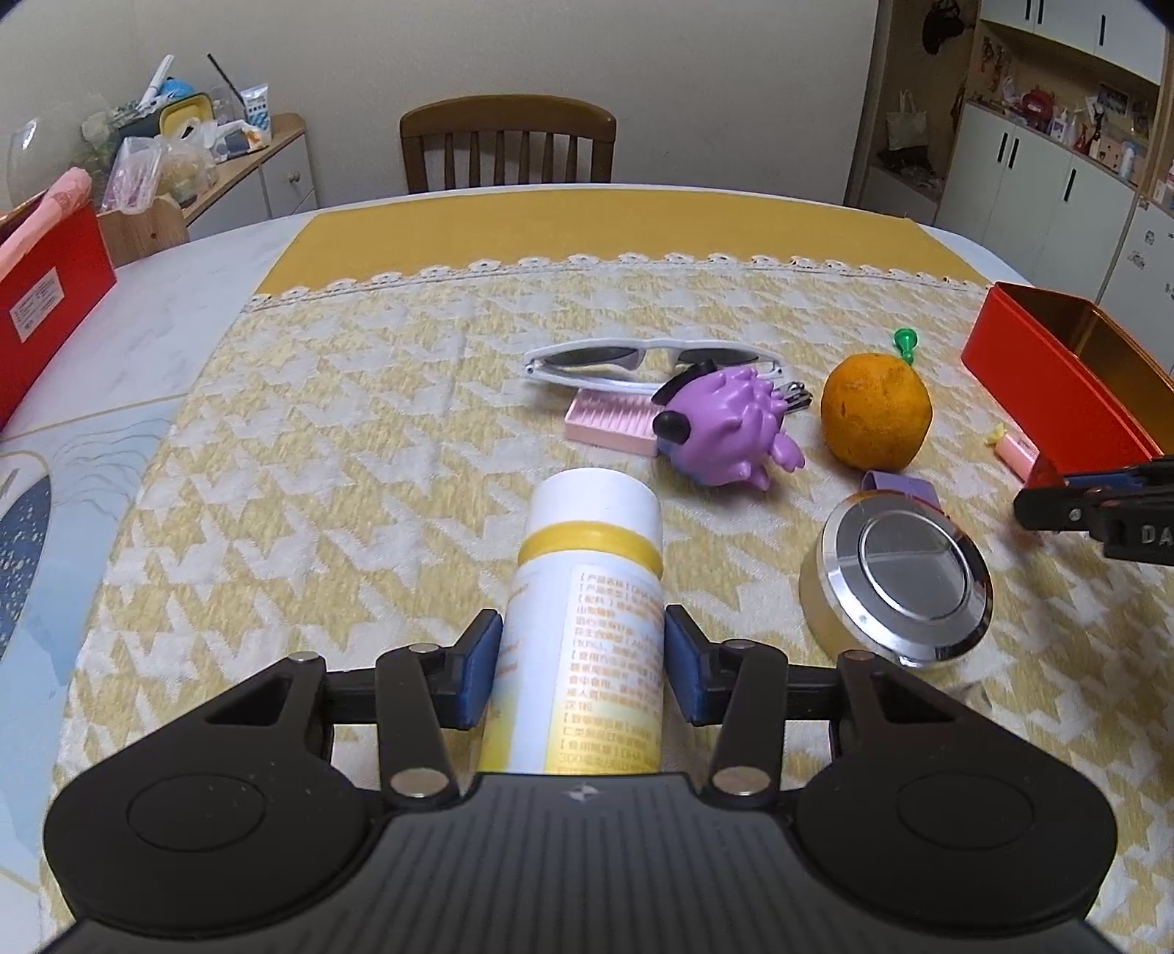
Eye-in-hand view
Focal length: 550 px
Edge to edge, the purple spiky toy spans 52 mm.
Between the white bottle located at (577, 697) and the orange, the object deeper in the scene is the orange.
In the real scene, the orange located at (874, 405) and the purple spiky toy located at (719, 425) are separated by 73 mm, point to point.
